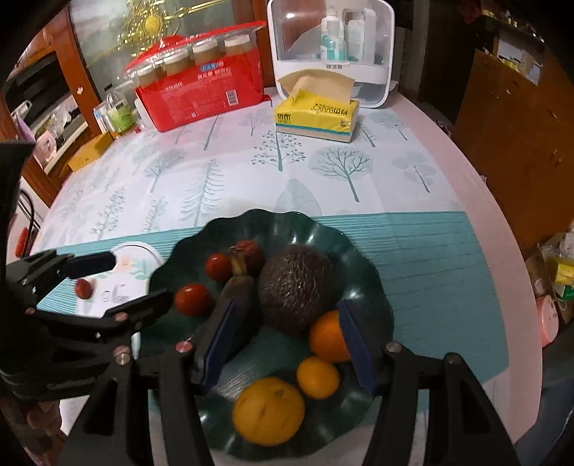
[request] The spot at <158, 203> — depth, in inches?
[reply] Somewhere near 11.5 inches.
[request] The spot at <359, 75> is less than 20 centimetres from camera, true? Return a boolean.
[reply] False
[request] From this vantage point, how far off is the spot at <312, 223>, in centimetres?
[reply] About 21.5 centimetres.
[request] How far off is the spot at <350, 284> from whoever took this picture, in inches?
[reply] Close to 7.4 inches.
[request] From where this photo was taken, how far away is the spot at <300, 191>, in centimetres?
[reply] Around 27.5 centimetres.
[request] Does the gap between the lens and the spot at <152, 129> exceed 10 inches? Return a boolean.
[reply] True
